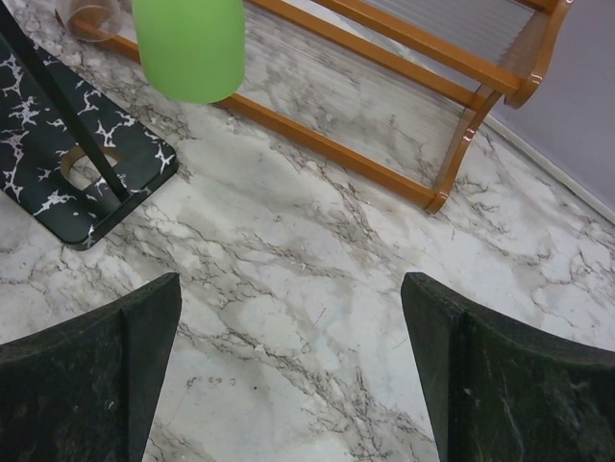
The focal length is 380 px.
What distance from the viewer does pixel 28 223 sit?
365 mm

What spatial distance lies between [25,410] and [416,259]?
381 millimetres

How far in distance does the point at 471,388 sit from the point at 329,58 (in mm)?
493

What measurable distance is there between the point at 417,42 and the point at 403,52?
0.229m

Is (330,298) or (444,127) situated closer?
(330,298)

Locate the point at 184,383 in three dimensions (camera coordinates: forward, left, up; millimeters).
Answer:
(332, 110, -133)

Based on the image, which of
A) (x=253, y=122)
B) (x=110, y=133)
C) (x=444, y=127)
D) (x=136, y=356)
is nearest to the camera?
(x=136, y=356)

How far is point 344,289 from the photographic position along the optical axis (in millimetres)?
385

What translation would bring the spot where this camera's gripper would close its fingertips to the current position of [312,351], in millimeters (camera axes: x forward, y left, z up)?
(208, -10, -94)

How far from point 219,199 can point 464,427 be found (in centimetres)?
34.7

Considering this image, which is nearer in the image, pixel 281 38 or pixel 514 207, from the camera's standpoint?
pixel 514 207

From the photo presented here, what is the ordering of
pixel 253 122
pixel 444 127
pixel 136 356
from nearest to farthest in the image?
pixel 136 356, pixel 253 122, pixel 444 127

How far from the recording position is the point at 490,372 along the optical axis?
0.081m

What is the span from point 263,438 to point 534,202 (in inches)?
15.99

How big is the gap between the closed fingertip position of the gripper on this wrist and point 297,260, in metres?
0.241

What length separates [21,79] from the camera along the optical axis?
15.88 inches

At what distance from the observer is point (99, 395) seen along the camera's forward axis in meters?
0.089

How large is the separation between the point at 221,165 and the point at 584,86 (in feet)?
1.357

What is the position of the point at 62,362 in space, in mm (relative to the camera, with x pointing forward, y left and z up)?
(76, 50, -26)

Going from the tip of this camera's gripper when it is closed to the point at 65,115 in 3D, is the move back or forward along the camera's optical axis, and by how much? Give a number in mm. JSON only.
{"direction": "forward", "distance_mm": 117}

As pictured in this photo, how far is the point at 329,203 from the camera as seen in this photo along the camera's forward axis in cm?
42.0

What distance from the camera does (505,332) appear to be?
0.281 ft

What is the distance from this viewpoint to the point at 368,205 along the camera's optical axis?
1.398 feet

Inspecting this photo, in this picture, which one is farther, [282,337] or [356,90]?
[356,90]

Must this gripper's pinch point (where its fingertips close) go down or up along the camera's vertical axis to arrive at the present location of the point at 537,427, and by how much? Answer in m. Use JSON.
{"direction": "down", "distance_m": 0.017}

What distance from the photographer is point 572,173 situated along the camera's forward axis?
48.7 cm

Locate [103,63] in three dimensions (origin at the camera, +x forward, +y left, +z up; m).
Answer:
(0.450, 0.248, 0.204)
